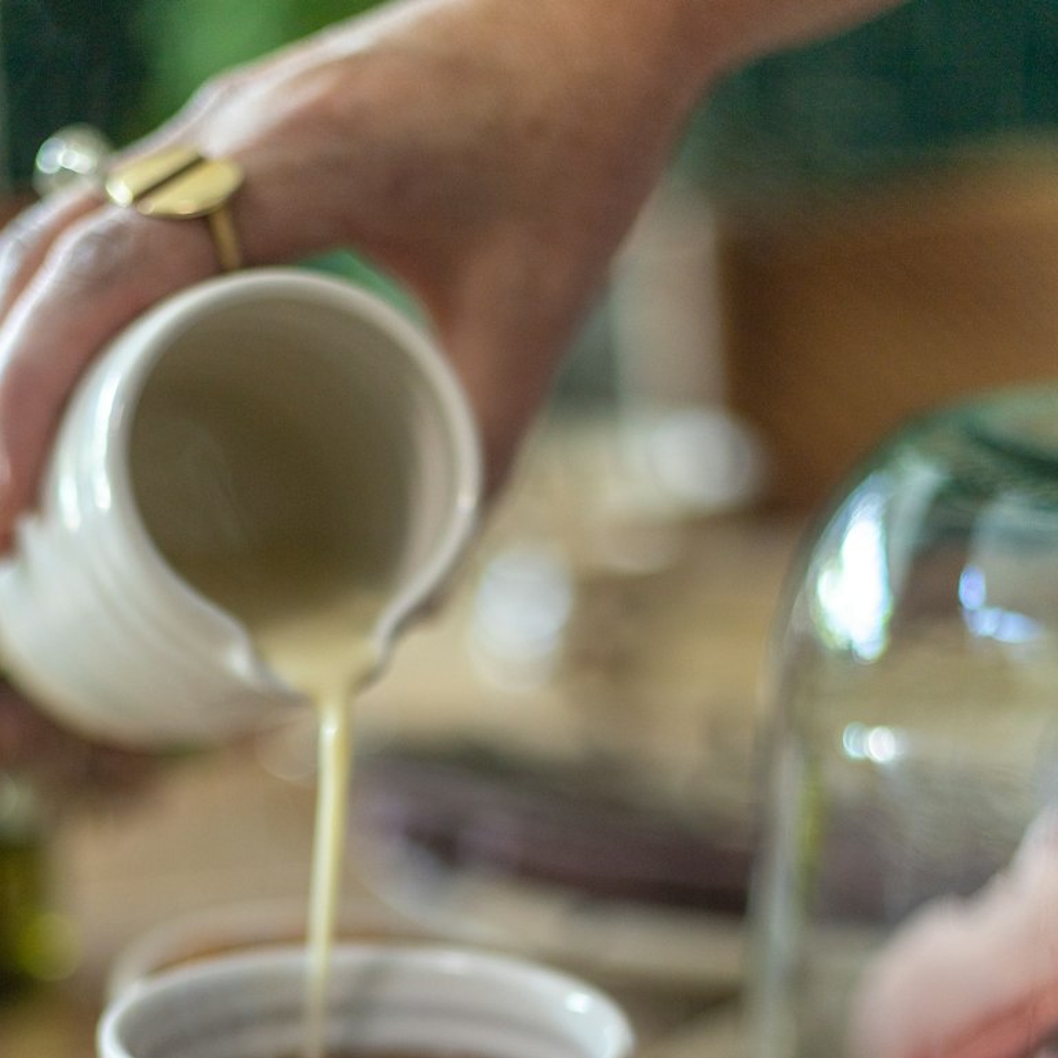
<question>Measured side to side, is the white ceramic pitcher larger than 0.03 m? (Y/N)</question>
<answer>Y</answer>
<question>So which is further, the ceramic plate @ (x=555, y=920) or the mug lip @ (x=365, y=959)?</question>
<answer>ceramic plate</answer>
